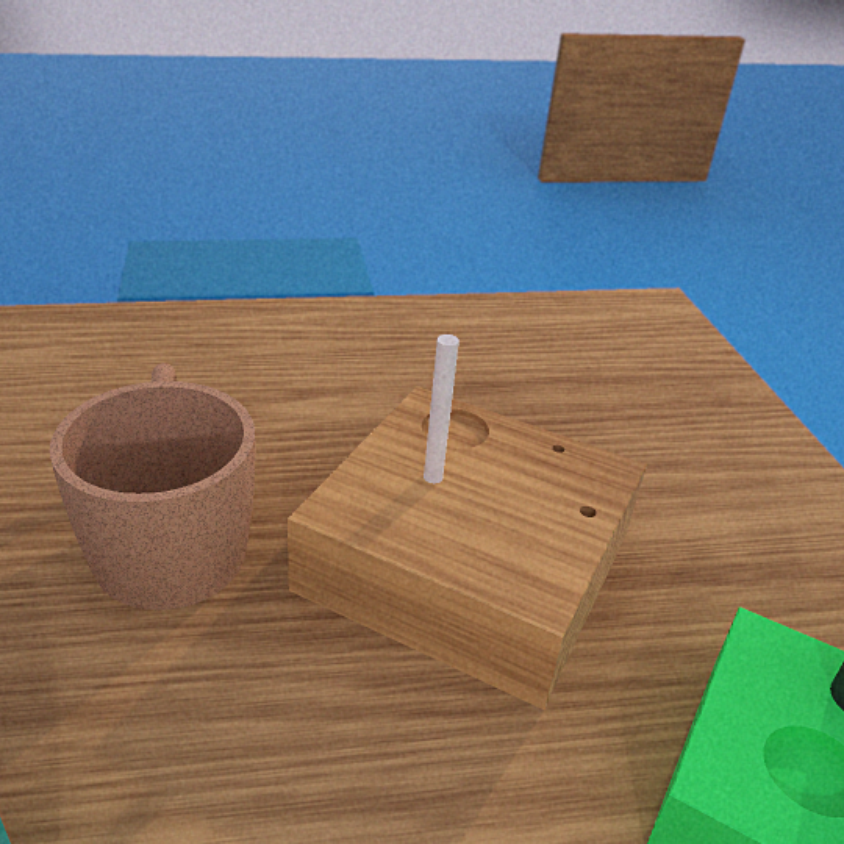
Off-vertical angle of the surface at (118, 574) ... 8°
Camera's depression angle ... 36°
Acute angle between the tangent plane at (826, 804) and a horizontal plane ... 0°
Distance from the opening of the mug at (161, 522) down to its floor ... 5.6 centimetres
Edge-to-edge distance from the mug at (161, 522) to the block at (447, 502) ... 1.8 centimetres
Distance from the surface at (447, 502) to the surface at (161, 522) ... 11.0 centimetres
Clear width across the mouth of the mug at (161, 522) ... 6.8 centimetres
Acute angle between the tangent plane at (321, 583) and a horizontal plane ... 90°
